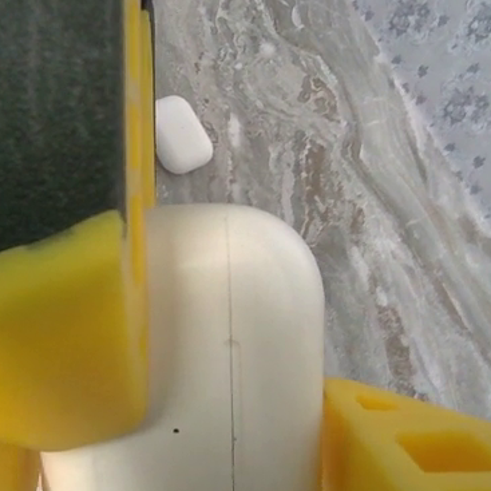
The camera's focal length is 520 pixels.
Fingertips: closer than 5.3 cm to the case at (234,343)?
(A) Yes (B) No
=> (A) Yes
